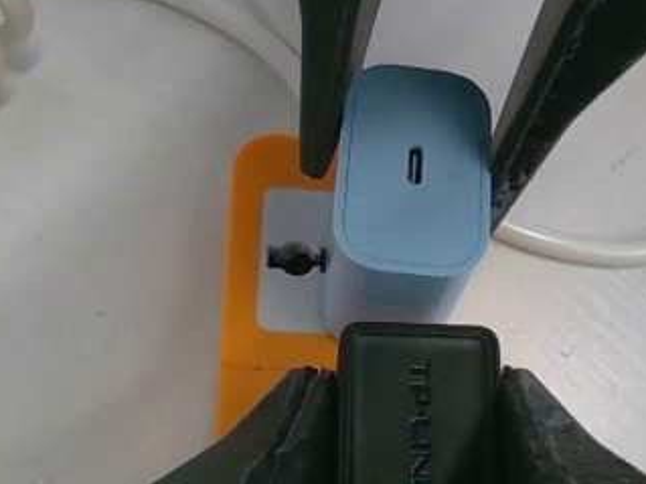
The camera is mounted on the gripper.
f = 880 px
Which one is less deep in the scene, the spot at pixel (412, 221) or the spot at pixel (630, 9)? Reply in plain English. Comparing how far the spot at pixel (412, 221) and the spot at pixel (630, 9) are from the camera, the nearer is the spot at pixel (630, 9).
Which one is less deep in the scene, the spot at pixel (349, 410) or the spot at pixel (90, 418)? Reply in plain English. Comparing how far the spot at pixel (349, 410) and the spot at pixel (90, 418) are from the camera, the nearer is the spot at pixel (349, 410).
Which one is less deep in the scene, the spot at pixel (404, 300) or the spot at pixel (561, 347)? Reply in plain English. Comparing how far the spot at pixel (404, 300) and the spot at pixel (561, 347) are from the camera, the nearer is the spot at pixel (404, 300).
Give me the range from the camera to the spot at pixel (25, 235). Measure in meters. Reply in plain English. The range from the camera to the spot at pixel (25, 235) is 0.225 m.
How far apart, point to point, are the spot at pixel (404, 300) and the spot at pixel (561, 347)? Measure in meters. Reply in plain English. As the crow flies, the spot at pixel (404, 300) to the spot at pixel (561, 347) is 0.078 m.
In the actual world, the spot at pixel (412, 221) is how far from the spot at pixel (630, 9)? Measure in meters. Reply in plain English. Between the spot at pixel (412, 221) and the spot at pixel (630, 9), the distance is 0.050 m.
